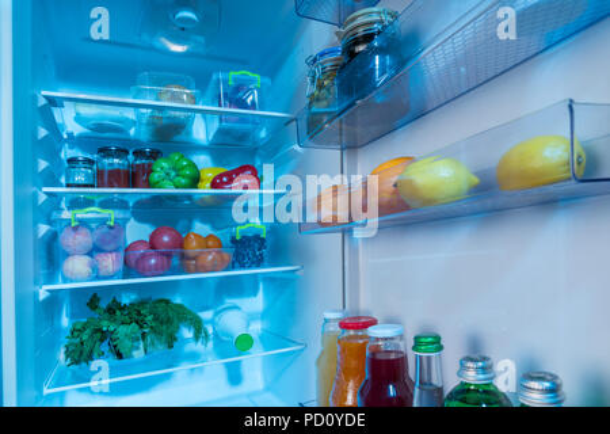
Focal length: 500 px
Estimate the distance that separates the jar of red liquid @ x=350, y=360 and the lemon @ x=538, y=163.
40.3 centimetres
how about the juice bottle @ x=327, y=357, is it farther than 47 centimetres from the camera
Yes
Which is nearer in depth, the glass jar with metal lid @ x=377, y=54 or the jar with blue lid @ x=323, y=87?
The glass jar with metal lid
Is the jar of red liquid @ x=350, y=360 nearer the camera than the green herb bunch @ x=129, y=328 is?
Yes
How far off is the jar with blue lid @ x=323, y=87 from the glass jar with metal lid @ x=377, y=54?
15.3 centimetres
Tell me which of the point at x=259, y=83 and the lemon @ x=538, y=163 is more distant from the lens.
The point at x=259, y=83
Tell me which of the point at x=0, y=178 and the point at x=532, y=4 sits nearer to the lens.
The point at x=532, y=4
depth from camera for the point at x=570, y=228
55.4 centimetres
